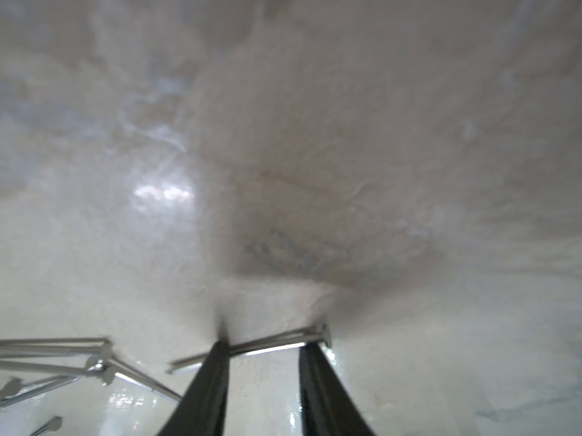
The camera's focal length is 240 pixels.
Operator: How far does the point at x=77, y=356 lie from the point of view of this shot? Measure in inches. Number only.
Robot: 3.2
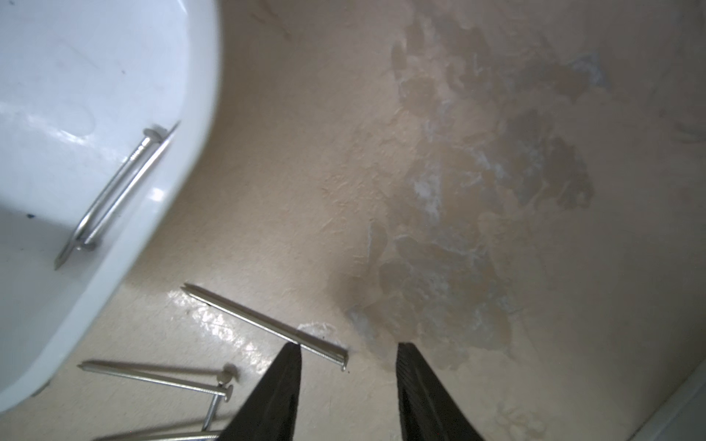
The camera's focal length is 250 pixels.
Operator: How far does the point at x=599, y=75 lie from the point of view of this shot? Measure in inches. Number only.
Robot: 5.0
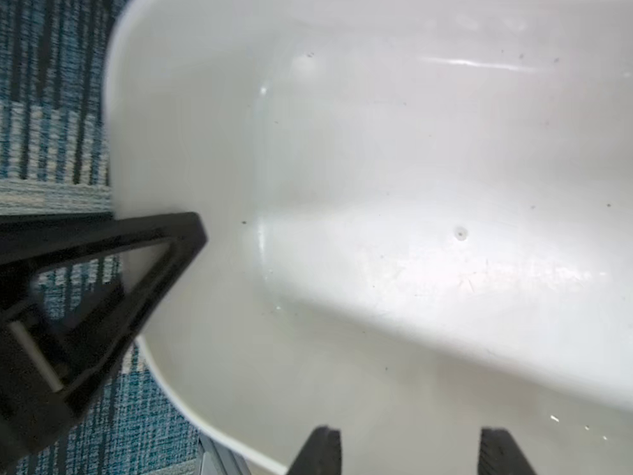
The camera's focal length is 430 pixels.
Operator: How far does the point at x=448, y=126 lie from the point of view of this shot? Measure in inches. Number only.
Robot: 6.8
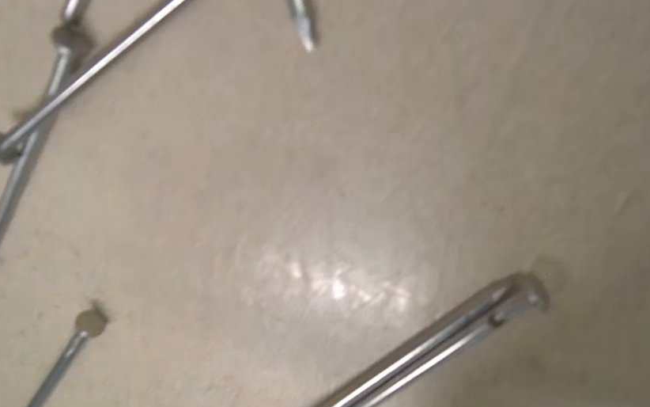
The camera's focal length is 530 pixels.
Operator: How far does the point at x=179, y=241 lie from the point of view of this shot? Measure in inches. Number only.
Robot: 4.8
